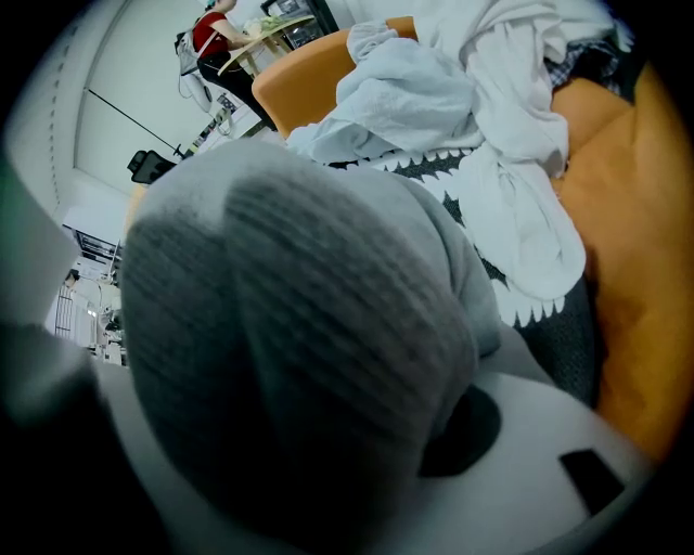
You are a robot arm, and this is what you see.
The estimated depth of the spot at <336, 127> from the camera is 136 millimetres.
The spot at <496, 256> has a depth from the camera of 101 millimetres.
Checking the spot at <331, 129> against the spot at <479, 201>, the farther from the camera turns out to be the spot at <331, 129>.
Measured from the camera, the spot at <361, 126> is 130 millimetres away.
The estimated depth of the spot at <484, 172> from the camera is 113 millimetres.
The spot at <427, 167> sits 145 millimetres from the camera.
